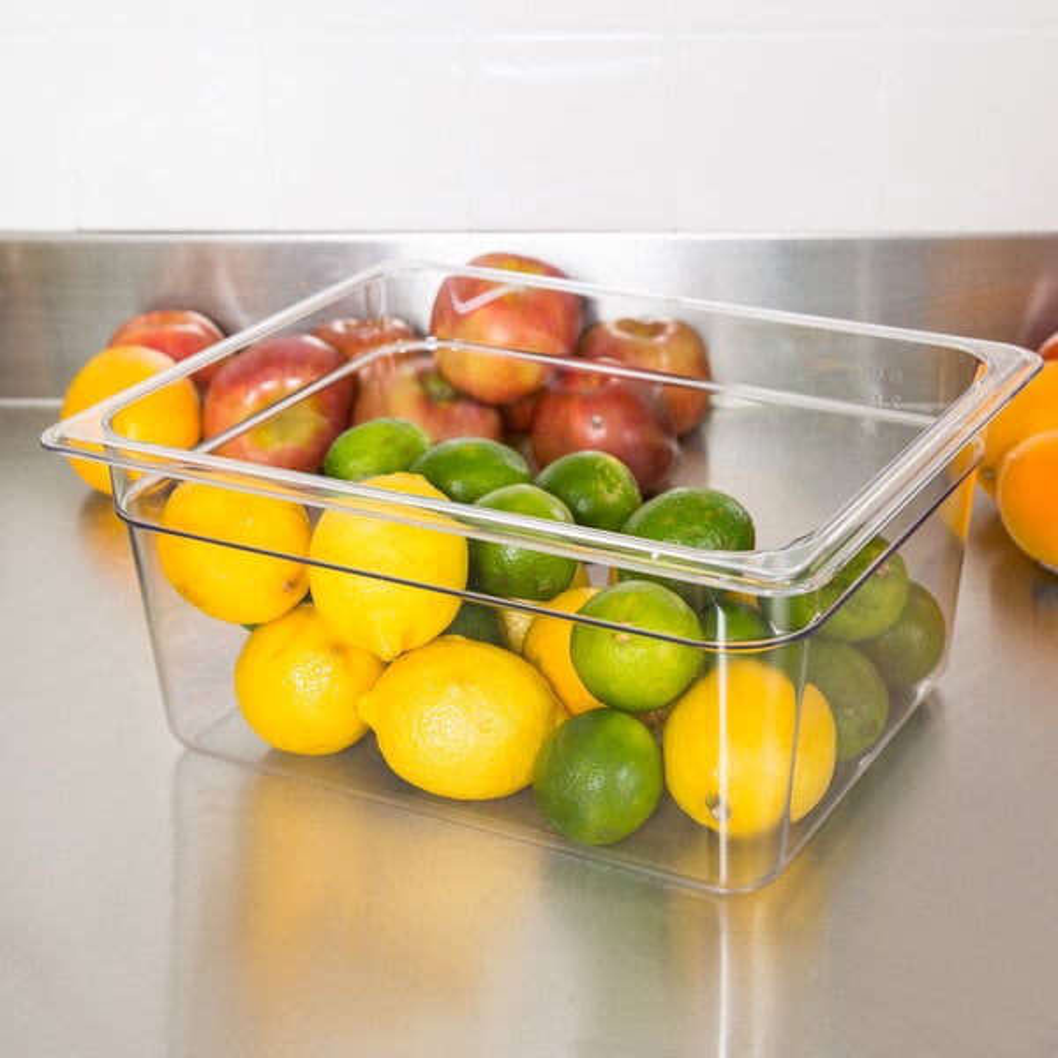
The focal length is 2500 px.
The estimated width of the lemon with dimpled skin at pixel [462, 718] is 6.5 centimetres.
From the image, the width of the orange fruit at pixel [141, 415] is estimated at 7.6 centimetres.
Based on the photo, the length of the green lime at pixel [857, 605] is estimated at 5.9 centimetres.
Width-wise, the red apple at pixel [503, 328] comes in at 8.1 centimetres.
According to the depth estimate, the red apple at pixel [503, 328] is 130.1 centimetres from the camera.
